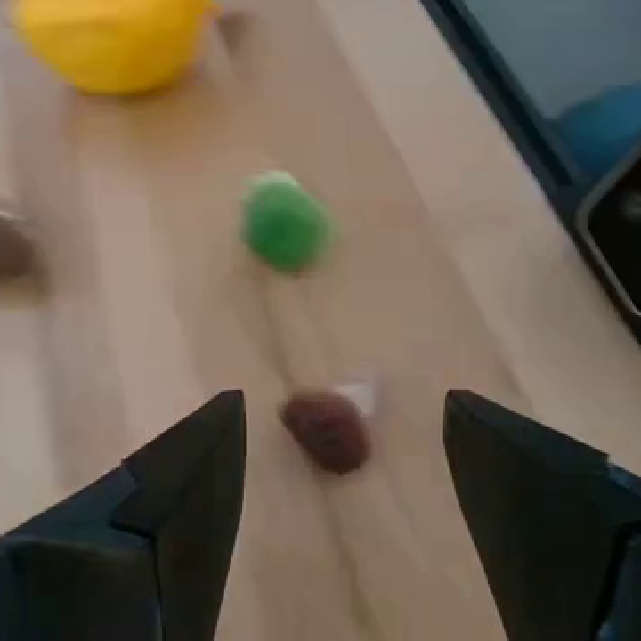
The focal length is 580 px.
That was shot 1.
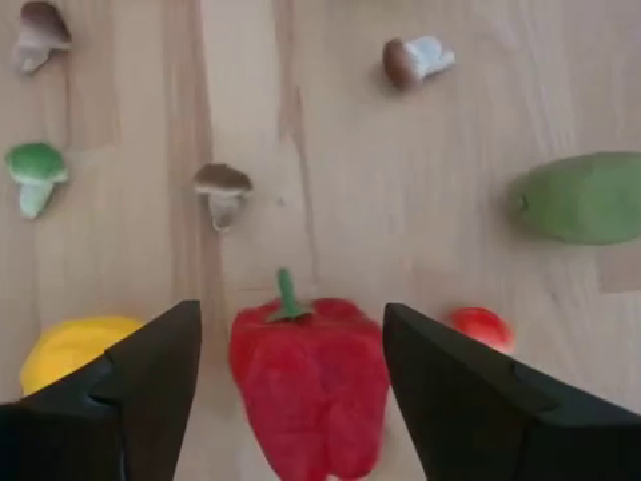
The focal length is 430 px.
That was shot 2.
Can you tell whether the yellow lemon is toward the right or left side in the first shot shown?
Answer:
left
